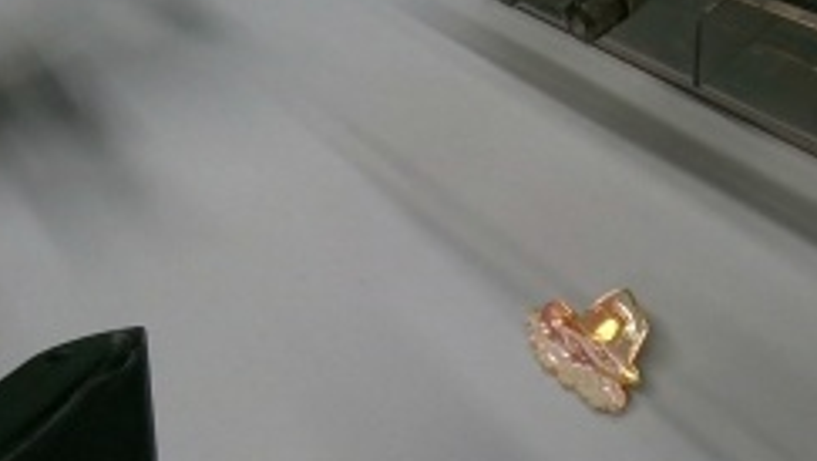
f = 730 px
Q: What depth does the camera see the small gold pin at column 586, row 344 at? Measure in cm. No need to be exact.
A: 20 centimeters
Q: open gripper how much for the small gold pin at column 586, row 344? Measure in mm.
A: 29 millimeters
